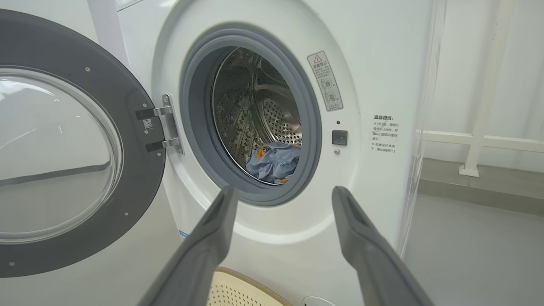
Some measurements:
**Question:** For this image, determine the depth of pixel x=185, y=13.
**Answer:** Looking through the camera, pixel x=185, y=13 is about 0.464m away.

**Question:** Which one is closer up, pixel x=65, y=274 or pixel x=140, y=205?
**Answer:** Checking pixel x=65, y=274 against pixel x=140, y=205, the one with less depth is pixel x=140, y=205.

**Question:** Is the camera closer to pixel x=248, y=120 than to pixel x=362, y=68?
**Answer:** No.

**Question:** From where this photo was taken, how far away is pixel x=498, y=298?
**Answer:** The depth of pixel x=498, y=298 is 0.545m.

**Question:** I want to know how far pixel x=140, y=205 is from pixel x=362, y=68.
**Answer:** A string stretched from pixel x=140, y=205 to pixel x=362, y=68 would measure 0.538m.

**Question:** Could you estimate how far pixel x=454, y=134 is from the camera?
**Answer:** The camera is separated from pixel x=454, y=134 by 1.092m.

